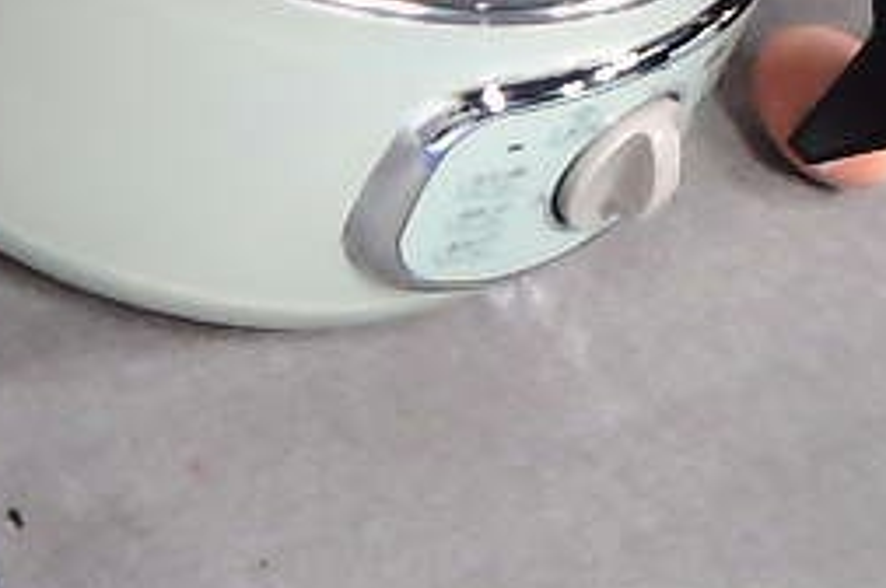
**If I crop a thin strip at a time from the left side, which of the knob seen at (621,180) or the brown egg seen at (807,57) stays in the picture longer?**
the brown egg

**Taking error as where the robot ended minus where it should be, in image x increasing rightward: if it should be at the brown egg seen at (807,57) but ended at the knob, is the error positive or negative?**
negative

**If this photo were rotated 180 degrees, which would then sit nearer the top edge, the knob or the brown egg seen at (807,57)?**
the knob

